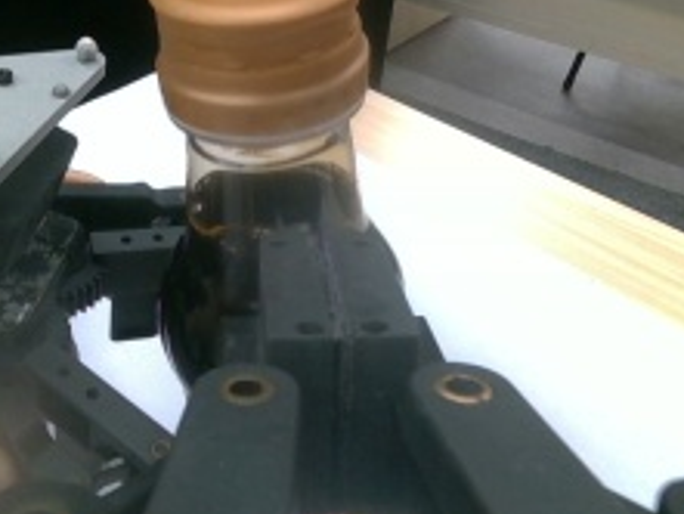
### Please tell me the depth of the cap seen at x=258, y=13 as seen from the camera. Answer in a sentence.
The depth of the cap seen at x=258, y=13 is 4.2 in.

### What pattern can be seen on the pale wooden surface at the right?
It has light, streaky wood grain running along it.

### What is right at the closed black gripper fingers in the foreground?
A bottle of dark liquid

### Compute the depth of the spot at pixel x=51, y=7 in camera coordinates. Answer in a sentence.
The camera depth at the spot at pixel x=51, y=7 is 34.3 in.

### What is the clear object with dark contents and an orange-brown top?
A bottle

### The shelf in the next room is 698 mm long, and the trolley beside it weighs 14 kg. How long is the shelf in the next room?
The shelf in the next room is 698 mm long.

